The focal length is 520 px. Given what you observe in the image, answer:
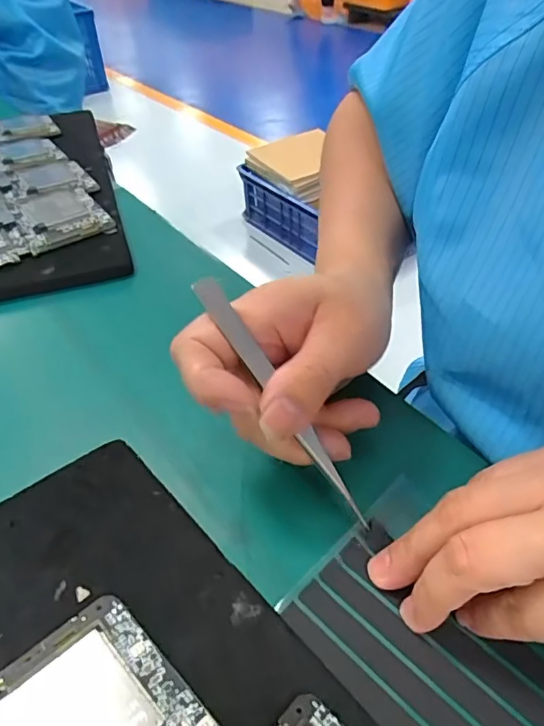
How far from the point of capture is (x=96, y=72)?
232.3cm

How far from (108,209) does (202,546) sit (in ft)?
0.980

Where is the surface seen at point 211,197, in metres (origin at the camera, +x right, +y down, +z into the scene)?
(-0.238, -0.651, 2.054)

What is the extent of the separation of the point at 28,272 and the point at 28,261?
0.015 metres

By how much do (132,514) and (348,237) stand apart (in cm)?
18.8

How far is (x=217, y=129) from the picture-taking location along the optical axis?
215.5 cm

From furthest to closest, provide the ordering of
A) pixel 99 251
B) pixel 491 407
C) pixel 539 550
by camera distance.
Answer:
1. pixel 99 251
2. pixel 491 407
3. pixel 539 550

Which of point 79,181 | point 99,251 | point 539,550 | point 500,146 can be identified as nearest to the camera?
point 539,550

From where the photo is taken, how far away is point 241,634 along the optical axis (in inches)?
7.41

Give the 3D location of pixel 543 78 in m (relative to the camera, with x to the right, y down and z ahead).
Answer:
(0.105, -0.110, 0.201)

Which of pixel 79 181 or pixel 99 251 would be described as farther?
pixel 79 181

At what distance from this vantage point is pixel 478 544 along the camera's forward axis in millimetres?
167

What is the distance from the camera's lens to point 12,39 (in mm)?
889

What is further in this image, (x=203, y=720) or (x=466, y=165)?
(x=466, y=165)

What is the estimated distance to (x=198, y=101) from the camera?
2488 mm

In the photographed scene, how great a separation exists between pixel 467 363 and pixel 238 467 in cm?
12.0

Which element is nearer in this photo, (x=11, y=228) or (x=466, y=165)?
(x=466, y=165)

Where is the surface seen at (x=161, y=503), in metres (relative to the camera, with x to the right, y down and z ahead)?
(-0.048, 0.061, 0.228)

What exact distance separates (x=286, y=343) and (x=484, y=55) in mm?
141

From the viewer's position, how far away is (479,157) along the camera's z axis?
0.744 feet

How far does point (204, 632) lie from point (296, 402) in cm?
9.0

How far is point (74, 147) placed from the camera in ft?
1.677

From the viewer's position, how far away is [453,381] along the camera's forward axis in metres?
0.257
